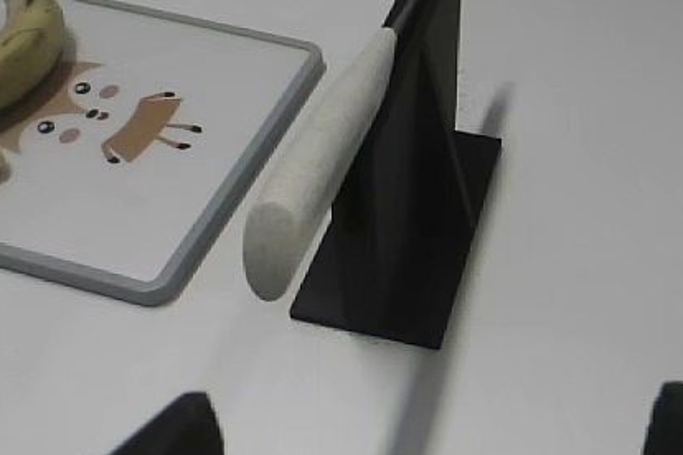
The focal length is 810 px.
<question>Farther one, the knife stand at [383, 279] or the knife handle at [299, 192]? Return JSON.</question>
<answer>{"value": "knife stand"}</answer>
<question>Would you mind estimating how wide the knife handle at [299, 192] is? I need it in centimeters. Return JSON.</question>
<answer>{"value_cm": 2.2}</answer>
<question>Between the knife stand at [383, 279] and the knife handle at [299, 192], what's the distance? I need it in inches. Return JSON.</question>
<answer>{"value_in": 5.0}</answer>
